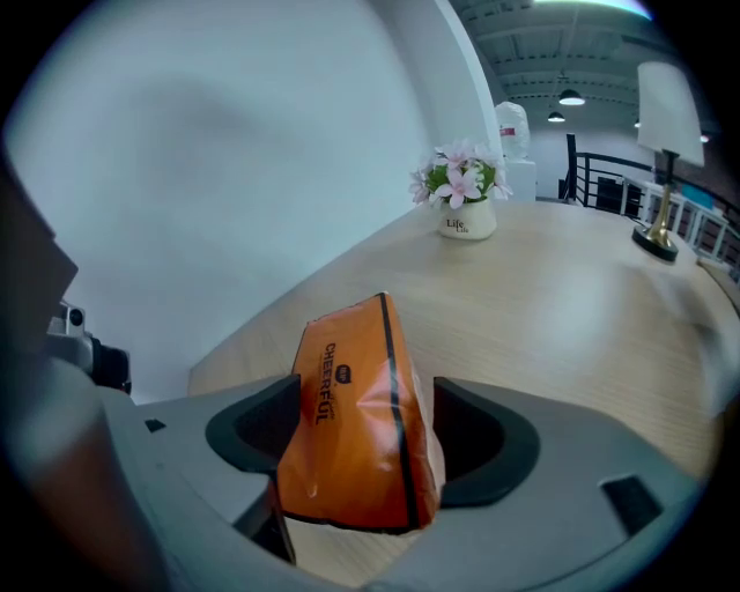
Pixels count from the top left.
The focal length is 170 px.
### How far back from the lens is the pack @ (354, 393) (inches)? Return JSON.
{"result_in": 3.2}

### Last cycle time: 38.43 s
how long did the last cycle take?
The last cycle took 38.43 s.

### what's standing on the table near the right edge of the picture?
a table lamp

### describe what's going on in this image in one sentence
A gripper has its jaws around an orange packet over a light tabletop, with a pot of flowers and a lamp further back.

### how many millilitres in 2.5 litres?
There are 2500 millilitres in 2.5 litres.

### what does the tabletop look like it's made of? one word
Wood

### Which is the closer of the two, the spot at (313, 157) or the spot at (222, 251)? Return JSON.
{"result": "spot at (222, 251)"}

